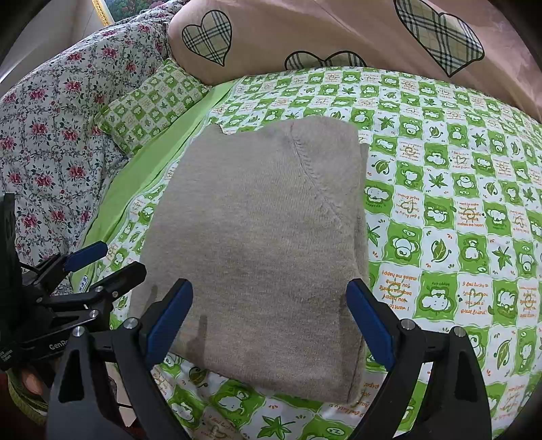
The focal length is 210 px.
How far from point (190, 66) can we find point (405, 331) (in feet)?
2.617

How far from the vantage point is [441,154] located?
0.201 meters

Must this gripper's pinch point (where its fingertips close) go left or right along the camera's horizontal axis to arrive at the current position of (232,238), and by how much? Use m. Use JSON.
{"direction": "left", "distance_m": 0.030}

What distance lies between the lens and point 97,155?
1.401ft

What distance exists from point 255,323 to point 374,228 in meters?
0.137

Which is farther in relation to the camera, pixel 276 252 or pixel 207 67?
pixel 207 67

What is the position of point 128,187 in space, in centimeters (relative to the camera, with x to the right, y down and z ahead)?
(-33.1, -8.9, 40.8)

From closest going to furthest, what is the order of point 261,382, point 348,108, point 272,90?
1. point 261,382
2. point 348,108
3. point 272,90

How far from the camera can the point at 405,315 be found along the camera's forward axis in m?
0.133

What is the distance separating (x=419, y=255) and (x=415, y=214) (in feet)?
0.155

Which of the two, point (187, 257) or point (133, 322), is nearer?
point (133, 322)

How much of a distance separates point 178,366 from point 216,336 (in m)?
0.070

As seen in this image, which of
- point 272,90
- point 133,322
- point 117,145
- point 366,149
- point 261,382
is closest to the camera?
point 133,322

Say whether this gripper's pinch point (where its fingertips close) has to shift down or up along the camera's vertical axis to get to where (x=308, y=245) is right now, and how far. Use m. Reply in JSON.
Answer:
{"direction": "up", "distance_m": 0.022}

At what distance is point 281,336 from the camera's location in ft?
0.423

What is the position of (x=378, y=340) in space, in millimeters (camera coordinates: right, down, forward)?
(44, 46, 67)

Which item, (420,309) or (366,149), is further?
(366,149)

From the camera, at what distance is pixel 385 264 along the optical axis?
165 mm

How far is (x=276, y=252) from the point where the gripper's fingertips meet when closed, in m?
0.026

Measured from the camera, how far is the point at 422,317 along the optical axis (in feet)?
0.405

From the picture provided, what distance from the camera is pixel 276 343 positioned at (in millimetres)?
128

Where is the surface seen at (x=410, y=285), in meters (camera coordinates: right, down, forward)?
(0.121, 0.051, 0.146)

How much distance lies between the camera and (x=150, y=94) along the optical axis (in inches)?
18.68

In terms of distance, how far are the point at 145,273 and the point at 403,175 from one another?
287 mm

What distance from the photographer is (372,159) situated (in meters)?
0.229

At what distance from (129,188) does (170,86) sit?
1.184 ft

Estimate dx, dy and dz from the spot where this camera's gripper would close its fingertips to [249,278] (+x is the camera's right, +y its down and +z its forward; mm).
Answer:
(-16, 2, 20)
